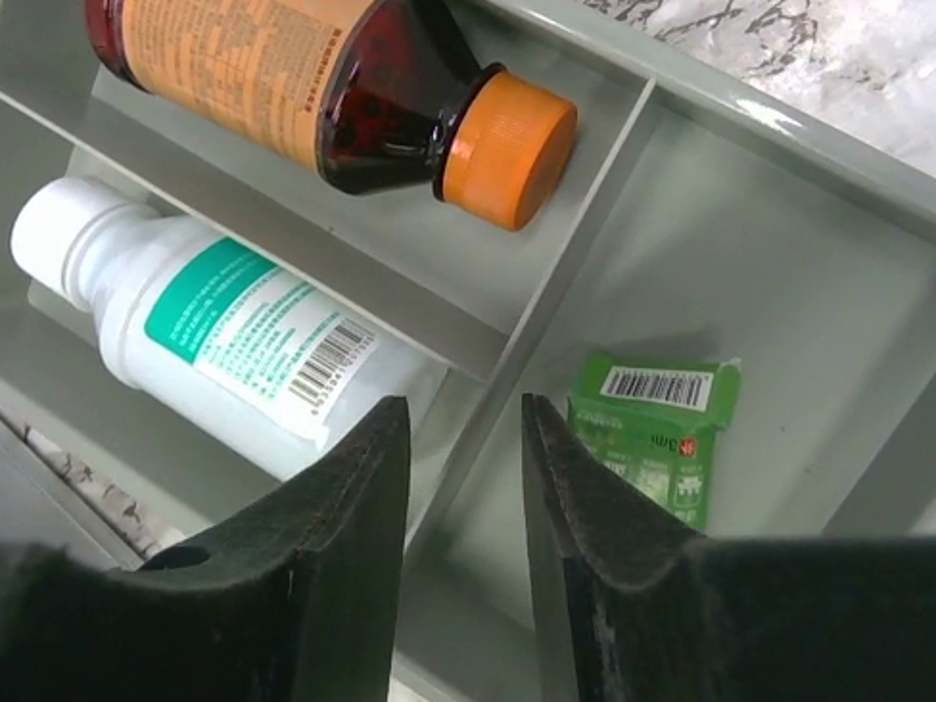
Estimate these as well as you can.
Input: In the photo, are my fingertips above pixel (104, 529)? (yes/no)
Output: Yes.
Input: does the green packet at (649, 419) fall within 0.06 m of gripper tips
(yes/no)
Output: yes
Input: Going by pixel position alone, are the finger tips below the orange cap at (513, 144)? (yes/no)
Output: Yes.
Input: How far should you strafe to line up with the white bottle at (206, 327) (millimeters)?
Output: I'd say 53 mm to the left.
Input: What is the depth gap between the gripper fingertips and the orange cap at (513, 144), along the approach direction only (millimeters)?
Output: It's 34 mm.
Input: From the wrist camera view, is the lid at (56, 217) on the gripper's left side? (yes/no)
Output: yes
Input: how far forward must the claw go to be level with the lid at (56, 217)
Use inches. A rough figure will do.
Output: The lid at (56, 217): 2 in.
